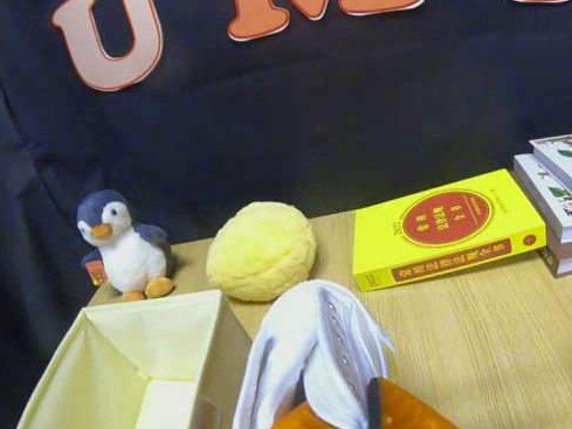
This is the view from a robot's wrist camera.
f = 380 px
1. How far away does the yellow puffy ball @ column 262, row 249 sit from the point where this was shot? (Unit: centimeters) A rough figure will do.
approx. 51 centimeters
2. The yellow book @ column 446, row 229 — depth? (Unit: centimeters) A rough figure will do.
approx. 48 centimeters
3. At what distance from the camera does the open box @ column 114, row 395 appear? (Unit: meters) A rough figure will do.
approx. 0.38 meters
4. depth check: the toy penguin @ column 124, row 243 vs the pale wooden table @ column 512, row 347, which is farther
the toy penguin
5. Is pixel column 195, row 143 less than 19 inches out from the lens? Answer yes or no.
no
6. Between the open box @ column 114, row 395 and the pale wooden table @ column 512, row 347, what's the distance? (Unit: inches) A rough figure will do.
approx. 18 inches
